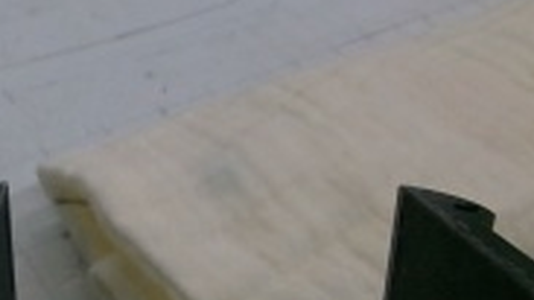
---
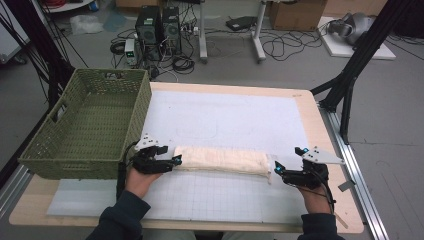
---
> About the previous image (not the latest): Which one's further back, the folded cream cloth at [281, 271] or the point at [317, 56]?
the point at [317, 56]
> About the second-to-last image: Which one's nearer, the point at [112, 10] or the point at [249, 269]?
the point at [249, 269]
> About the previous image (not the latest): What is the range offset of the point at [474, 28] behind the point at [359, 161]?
3.0 inches
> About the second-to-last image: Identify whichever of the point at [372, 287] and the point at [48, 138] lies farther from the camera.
the point at [48, 138]
